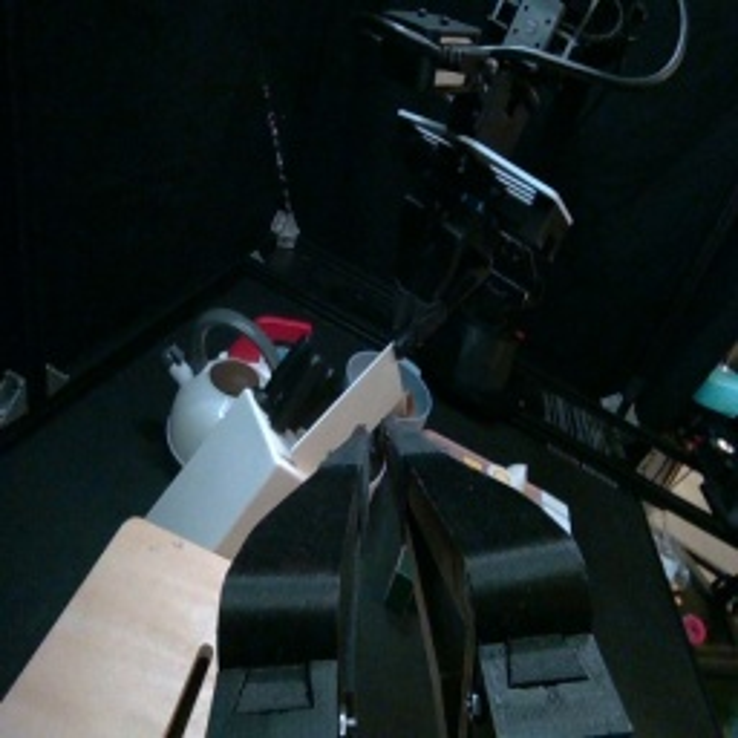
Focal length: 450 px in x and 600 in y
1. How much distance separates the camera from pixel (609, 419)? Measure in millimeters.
Its depth is about 691 millimetres.
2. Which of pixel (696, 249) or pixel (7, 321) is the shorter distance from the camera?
Pixel (7, 321) is in front.
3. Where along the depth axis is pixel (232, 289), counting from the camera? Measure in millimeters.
619 millimetres or so.
